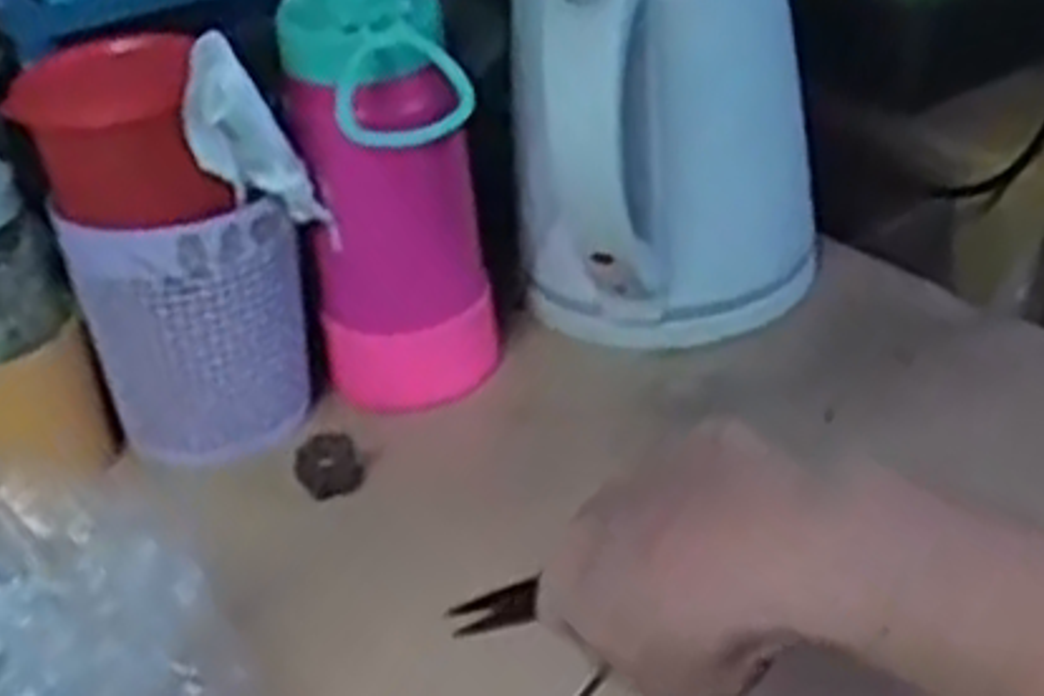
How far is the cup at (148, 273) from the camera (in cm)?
64.1
